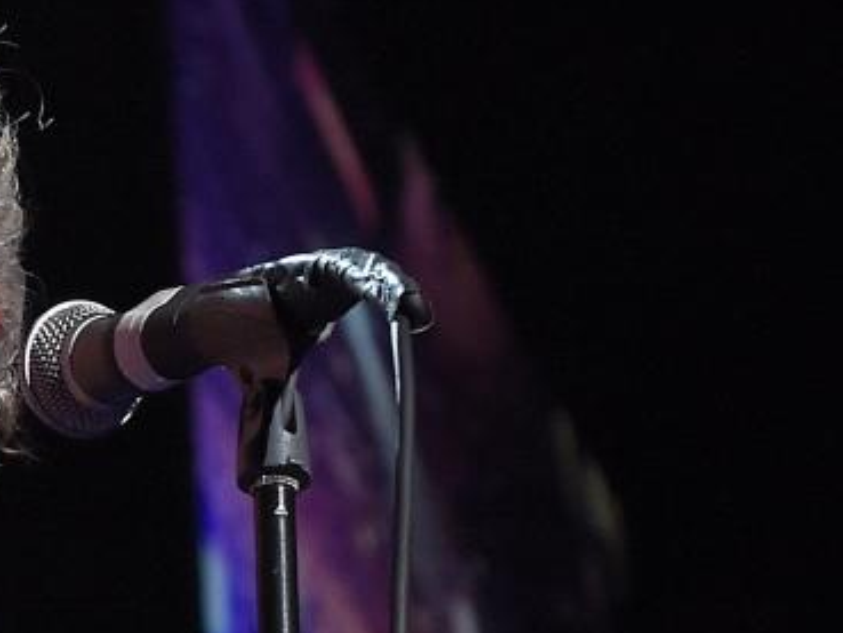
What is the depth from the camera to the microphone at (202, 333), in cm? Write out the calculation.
Edges: (22, 395), (410, 278)
Actual span across the view ~ 14.6 cm
Span in the image = sqrt((410 - 22)**2 + (395 - 278)**2) = 405 px
Focal length ~ 12310 px
Distance from the camera = focal length * actual span / span in the image = 12310 * 14.6 / 405 = 443.8 cm
